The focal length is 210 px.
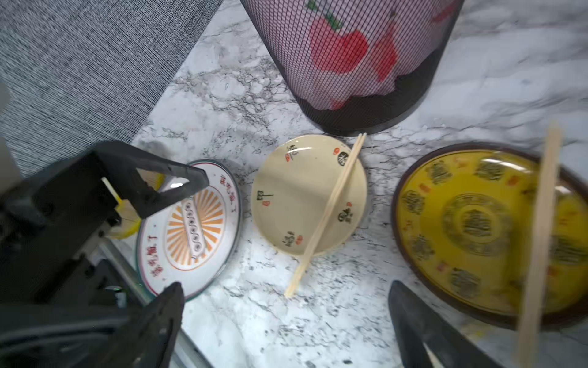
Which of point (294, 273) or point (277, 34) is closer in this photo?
point (277, 34)

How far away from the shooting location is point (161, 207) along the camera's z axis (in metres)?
0.181

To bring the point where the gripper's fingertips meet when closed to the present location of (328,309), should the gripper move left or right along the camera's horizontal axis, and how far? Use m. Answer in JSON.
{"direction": "right", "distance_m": 0.045}

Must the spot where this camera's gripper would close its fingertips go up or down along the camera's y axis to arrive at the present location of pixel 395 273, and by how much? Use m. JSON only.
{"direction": "down", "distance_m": 0.041}

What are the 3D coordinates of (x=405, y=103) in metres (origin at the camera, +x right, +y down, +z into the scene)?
(0.144, -0.084, 0.248)

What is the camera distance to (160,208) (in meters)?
0.182

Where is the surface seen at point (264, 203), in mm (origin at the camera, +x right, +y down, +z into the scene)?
(-32, 33, 293)

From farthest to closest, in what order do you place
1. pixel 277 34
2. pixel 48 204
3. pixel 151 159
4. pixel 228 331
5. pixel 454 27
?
pixel 454 27, pixel 228 331, pixel 277 34, pixel 151 159, pixel 48 204

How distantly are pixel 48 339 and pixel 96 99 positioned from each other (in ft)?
1.950

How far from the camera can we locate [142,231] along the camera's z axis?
35.2 centimetres

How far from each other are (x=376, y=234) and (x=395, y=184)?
61mm

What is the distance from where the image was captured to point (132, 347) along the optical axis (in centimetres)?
6.6

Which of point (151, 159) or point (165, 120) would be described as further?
point (165, 120)

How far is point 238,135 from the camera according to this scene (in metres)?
0.379

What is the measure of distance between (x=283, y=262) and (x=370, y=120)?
0.199 metres

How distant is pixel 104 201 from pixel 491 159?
0.354m

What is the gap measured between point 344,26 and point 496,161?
7.74 inches

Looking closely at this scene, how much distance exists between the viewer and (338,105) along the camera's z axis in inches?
9.54

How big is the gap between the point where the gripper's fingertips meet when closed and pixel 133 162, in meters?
0.146

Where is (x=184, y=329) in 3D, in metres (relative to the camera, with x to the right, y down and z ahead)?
(-0.138, 0.191, 0.279)

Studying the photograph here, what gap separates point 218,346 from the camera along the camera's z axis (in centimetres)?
25.4

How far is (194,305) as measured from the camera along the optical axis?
0.287m

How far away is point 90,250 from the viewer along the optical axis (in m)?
0.151

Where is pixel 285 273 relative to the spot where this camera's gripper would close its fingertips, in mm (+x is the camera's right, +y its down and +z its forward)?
(-2, 59, 160)

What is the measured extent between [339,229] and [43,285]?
0.237 meters

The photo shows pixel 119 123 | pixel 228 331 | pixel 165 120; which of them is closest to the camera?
pixel 228 331

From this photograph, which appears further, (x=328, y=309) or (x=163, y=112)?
(x=163, y=112)
